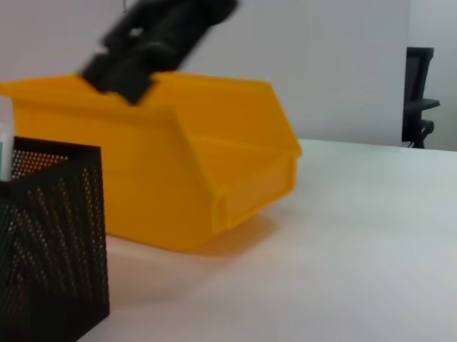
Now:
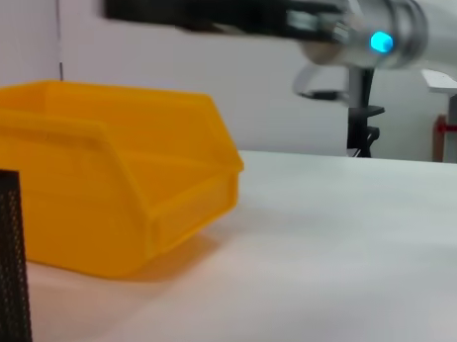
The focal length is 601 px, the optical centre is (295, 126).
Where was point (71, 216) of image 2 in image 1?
[144, 193]
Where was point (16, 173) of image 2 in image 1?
[98, 148]
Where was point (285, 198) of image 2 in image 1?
[340, 184]
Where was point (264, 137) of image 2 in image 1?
[320, 126]
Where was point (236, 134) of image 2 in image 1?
[293, 123]
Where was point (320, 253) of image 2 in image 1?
[375, 237]
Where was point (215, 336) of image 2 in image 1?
[276, 307]
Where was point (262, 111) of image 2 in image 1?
[318, 100]
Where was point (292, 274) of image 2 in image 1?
[348, 255]
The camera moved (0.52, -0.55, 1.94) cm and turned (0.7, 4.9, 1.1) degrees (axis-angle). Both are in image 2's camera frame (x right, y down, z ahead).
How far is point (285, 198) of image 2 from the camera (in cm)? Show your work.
Match in image 1: (340, 184)
Lens distortion: small
Corrected for the turn = (340, 184) rotated by (-0.7, -4.9, -1.1) degrees = (290, 191)
Parallax in y = 191 - 198 = -7 px, too small to triangulate
Depth by eye: about 62.4 cm
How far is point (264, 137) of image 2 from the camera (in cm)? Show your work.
Match in image 1: (320, 126)
Lens distortion: small
Corrected for the turn = (320, 126) rotated by (-0.7, -4.9, -1.1) degrees = (269, 133)
Parallax in x = 269 - 264 = 5 px, too small to triangulate
Depth by eye: about 84.6 cm
